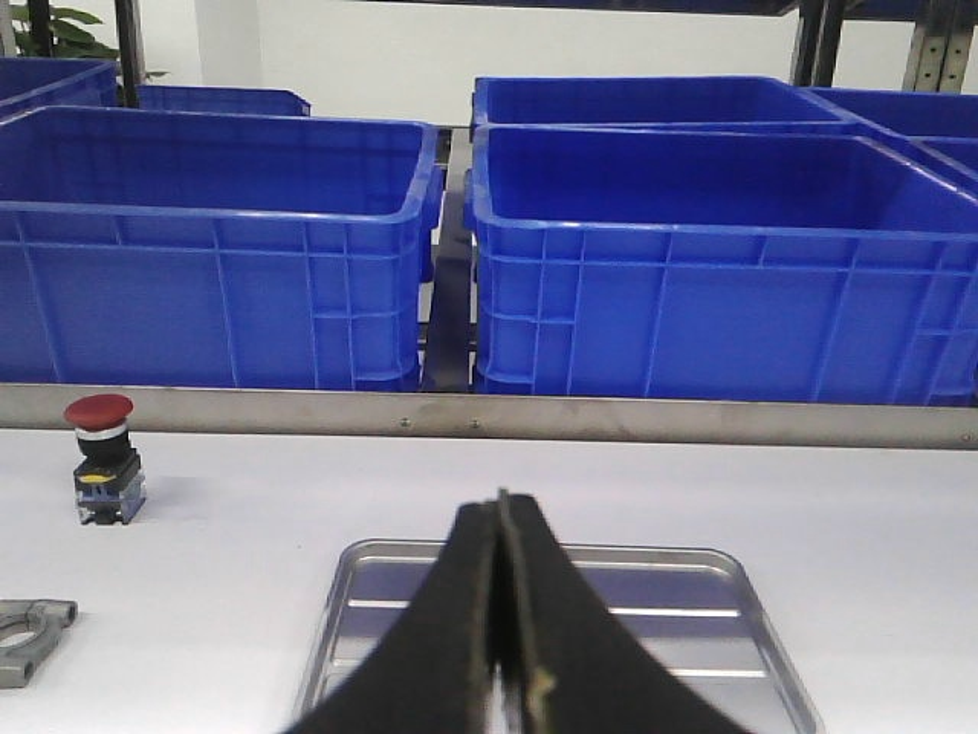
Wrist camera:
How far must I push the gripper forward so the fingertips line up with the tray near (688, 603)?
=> ~0.249 metres
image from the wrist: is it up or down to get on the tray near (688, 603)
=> Down
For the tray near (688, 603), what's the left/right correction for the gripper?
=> Right by 0.109 metres
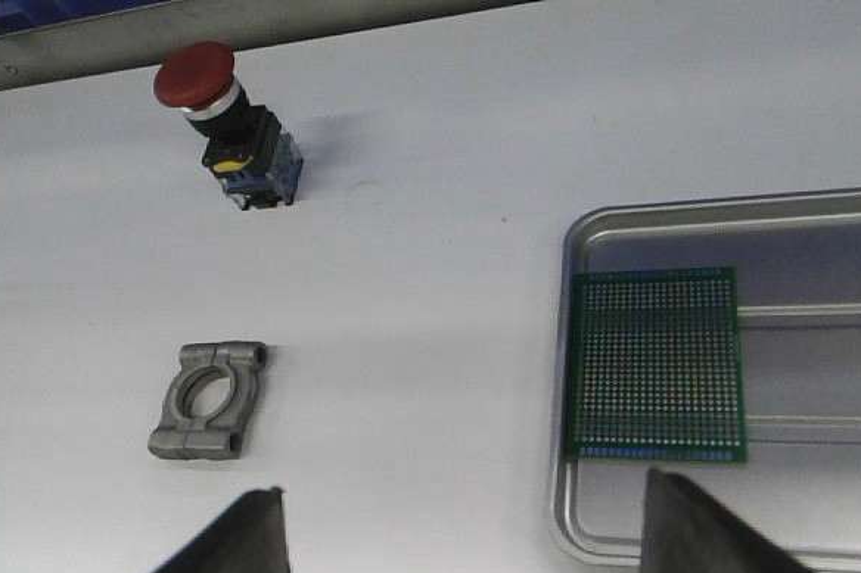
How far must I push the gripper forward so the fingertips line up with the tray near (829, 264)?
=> ~0.168 metres
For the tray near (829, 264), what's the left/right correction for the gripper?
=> Right by 0.137 metres
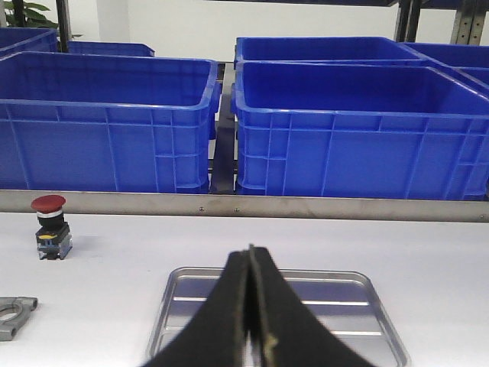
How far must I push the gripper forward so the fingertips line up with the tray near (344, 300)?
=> ~0.249 metres
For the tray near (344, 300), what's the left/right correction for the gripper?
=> Right by 0.109 metres
